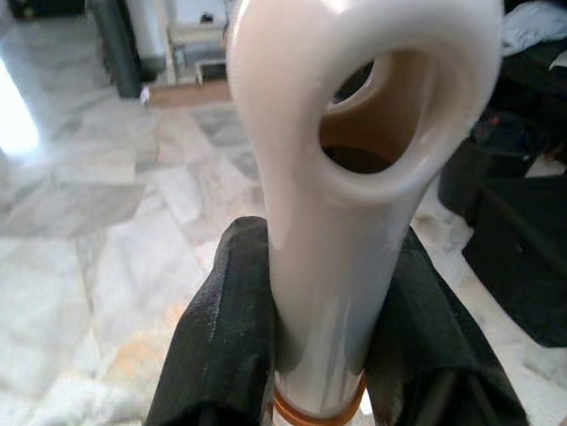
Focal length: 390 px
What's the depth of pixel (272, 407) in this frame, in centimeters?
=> Pixel (272, 407) sits about 6.1cm away.
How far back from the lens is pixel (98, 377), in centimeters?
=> Roughly 87.6cm from the viewpoint.
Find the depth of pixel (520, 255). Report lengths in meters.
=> About 0.912m from the camera.
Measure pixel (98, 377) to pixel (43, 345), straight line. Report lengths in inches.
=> Straight line: 7.1in.
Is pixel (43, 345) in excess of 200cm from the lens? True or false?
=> false
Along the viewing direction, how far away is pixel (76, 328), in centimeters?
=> It's about 97.0cm away.
